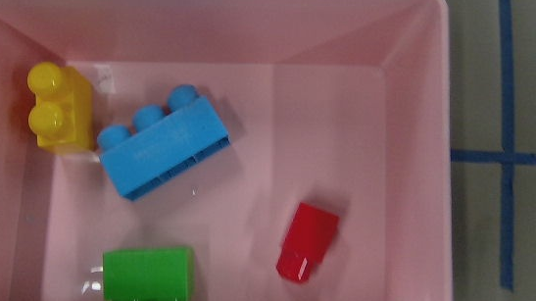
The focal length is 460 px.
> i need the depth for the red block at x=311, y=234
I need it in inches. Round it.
It's about 15 in away.
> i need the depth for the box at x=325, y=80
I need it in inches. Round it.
It's about 15 in away.
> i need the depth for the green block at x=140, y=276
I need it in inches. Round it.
It's about 14 in away.
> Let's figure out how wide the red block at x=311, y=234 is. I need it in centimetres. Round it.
3 cm, roughly.
